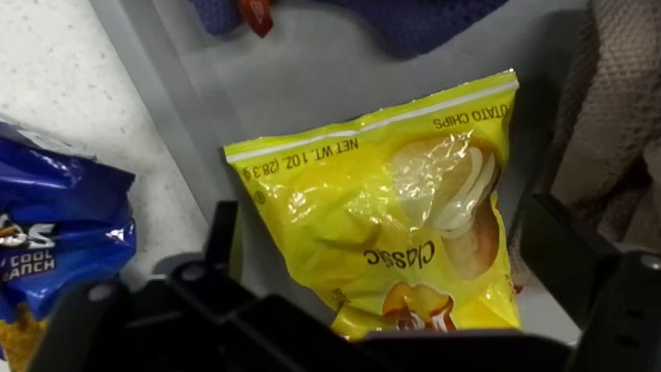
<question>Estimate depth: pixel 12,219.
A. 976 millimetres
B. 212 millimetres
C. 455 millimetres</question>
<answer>B</answer>
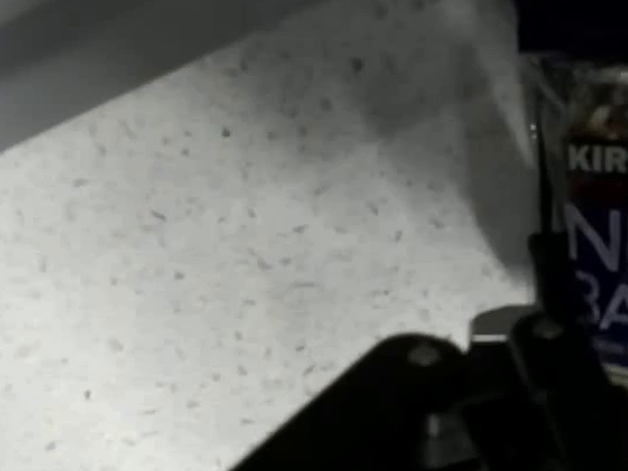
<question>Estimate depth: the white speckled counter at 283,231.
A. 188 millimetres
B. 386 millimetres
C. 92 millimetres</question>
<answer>A</answer>
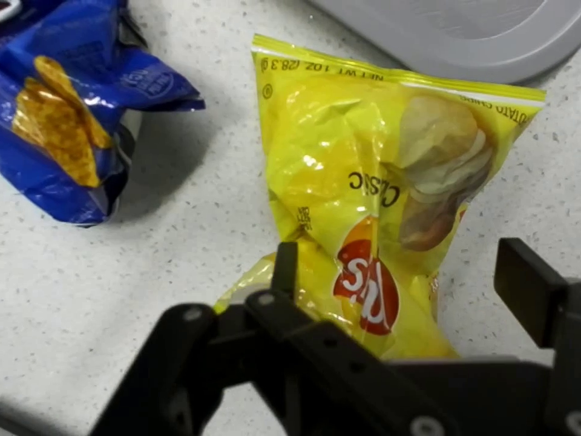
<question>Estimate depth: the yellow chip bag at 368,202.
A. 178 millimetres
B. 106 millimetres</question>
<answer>A</answer>
